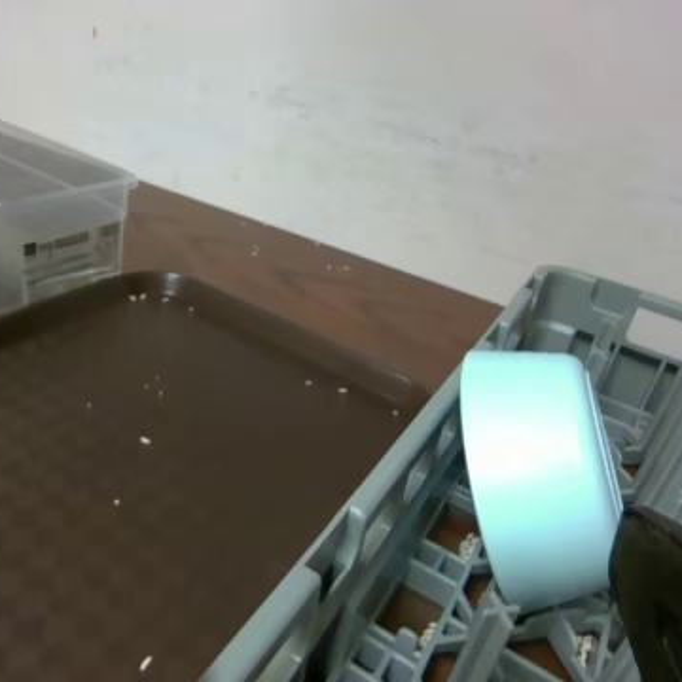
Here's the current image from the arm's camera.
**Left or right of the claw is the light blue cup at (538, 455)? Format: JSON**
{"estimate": "right"}

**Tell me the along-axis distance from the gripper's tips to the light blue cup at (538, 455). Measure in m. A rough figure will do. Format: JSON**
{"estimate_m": 0.12}

